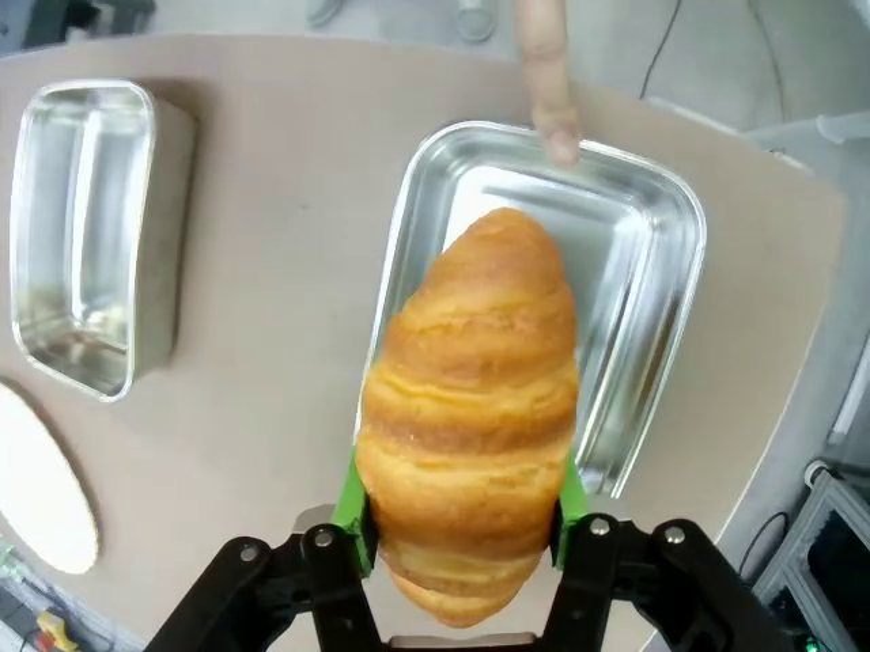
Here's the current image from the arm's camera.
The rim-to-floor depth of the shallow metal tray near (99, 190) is 2.1 inches.
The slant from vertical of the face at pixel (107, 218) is 89 deg.
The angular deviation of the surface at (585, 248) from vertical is 89 deg.
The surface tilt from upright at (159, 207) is 8 deg.
